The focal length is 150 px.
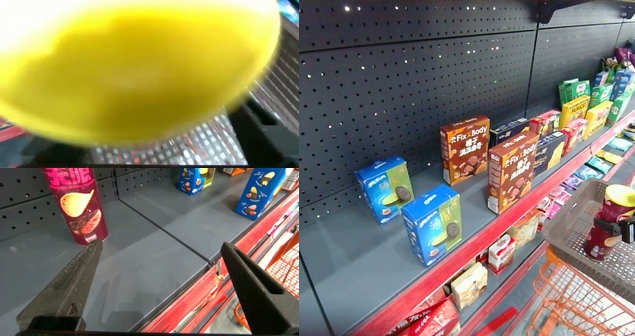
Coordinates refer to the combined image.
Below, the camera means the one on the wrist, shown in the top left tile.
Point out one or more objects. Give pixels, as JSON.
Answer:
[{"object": "yellow lid", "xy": [140, 70]}]

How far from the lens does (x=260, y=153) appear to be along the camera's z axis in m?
0.077

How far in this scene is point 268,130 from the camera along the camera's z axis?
0.074m

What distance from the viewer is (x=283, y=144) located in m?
0.068

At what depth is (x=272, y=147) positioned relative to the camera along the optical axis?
0.223 ft

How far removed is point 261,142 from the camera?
0.245 ft
